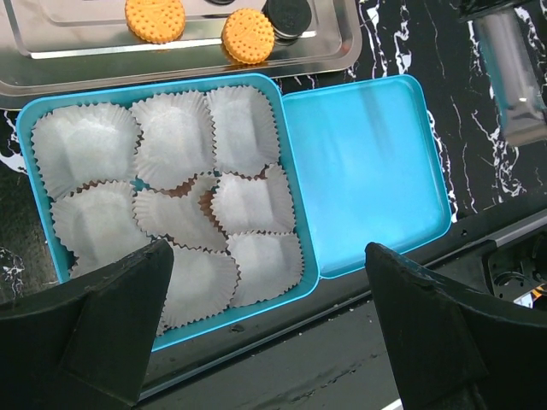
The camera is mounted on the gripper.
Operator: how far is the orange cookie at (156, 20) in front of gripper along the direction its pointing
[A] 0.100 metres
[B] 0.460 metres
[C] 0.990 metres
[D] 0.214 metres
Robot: D
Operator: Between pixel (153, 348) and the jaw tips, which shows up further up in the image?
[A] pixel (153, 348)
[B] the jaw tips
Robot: B
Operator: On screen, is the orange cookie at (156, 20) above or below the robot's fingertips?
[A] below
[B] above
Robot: B
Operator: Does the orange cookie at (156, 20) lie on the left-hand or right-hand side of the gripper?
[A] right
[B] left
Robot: B
